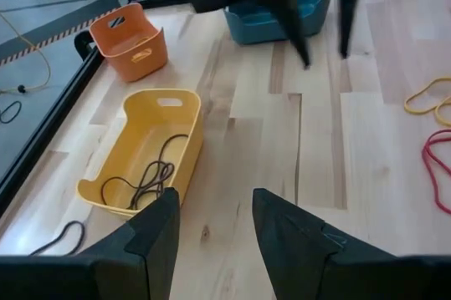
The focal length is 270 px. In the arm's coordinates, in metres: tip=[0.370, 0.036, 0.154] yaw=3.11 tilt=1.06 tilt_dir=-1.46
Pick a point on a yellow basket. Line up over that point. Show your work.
Yellow basket: pixel (144, 158)
Going straight down, the gripper lands at: (249, 291)
Offset right in the picture: about -0.109 m
Offset up in the picture: about 0.156 m
Picture right, in the arm's axes = (cos(yaw), sin(yaw)) = (cos(3.11), sin(3.11)) = (-1.000, 0.032)
Picture up, in the arm's axes = (-sin(yaw), cos(yaw)) = (-0.032, -1.000)
Move = offset right * picture right + offset up * picture up = -0.109 * (-1.000, 0.032) + 0.156 * (-0.032, -1.000) = (0.104, -0.159) m
Goal = tip + move = (0.370, 0.036) + (0.104, -0.159) = (0.474, -0.123) m
Distance to move = sqrt(0.104^2 + (-0.159)^2) = 0.190 m
Lined up before the move (within 0.02 m)? 0.190 >= 0.02, so no
